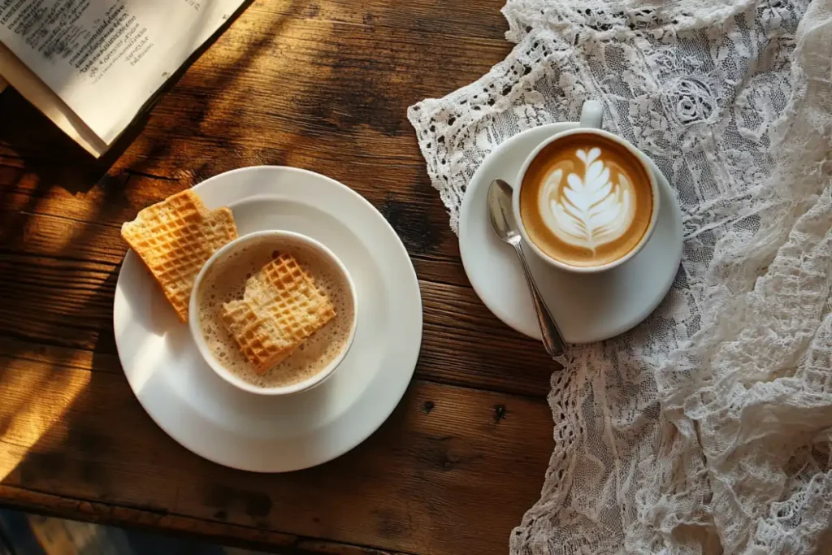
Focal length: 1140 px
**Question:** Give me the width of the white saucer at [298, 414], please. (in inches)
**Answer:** ~7.4 in

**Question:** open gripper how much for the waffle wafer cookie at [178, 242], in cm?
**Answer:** ~5.7 cm

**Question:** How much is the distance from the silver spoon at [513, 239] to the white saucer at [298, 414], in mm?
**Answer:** ~174 mm

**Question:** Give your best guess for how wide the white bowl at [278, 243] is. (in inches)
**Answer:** ~4.0 in

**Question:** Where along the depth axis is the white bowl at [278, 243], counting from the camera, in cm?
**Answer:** ~70.2 cm

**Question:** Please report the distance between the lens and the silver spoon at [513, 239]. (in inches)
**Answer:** ~28.3 in

